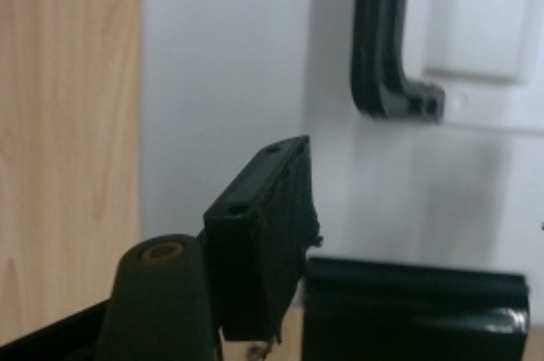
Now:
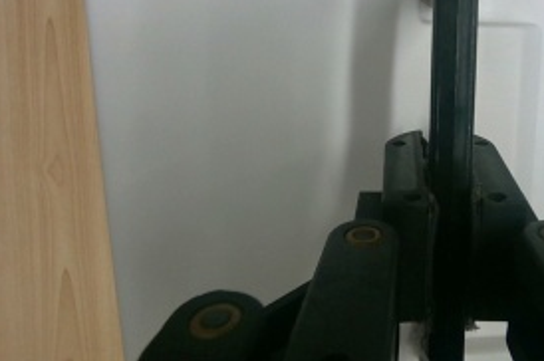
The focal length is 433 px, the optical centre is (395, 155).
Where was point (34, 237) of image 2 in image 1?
out of view
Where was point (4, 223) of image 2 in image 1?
out of view
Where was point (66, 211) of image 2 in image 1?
[15, 191]
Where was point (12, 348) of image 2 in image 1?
out of view
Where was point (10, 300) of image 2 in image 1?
out of view
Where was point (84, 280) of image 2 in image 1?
[31, 271]
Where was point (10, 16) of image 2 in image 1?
out of view
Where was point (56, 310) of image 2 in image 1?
out of view
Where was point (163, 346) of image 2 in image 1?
on the gripper
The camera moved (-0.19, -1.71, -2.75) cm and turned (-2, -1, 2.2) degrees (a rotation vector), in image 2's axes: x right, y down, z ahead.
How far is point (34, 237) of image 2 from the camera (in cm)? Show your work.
Match in image 1: out of view, so can't triangulate
Estimated depth ≈ 30.7 cm
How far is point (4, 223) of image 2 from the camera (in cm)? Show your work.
Match in image 1: out of view, so can't triangulate
Estimated depth ≈ 30.5 cm
